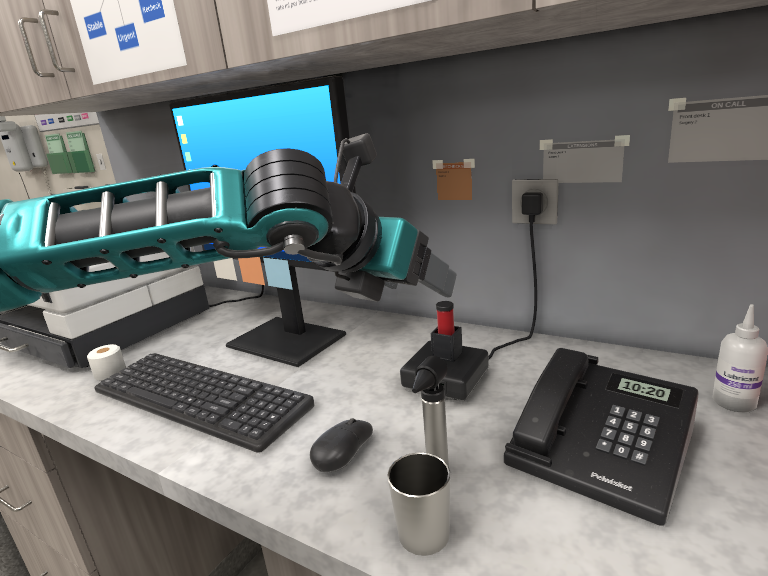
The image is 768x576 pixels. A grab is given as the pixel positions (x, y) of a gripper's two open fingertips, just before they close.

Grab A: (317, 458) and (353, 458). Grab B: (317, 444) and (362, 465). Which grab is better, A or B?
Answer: B

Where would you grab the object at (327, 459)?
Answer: [[306, 458], [364, 458]]

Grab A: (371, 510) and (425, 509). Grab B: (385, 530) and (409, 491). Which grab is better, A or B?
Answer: B

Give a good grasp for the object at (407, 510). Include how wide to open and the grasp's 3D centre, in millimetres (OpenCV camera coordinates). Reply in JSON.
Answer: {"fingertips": [[381, 514], [462, 503]], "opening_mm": 86, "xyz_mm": [40, 233, 504]}

